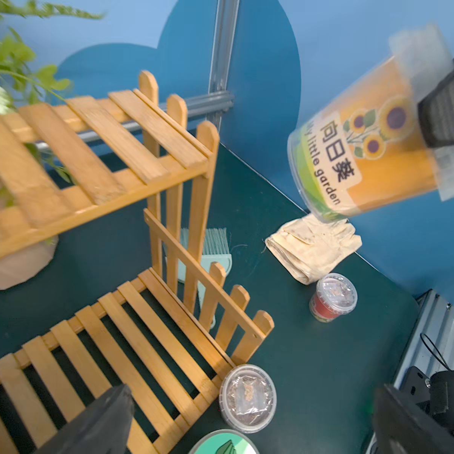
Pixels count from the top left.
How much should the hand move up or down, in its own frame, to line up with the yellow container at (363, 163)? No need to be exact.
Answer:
up 0.07m
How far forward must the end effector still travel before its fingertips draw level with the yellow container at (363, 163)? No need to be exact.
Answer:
0.05m
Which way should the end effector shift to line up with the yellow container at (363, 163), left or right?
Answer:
right
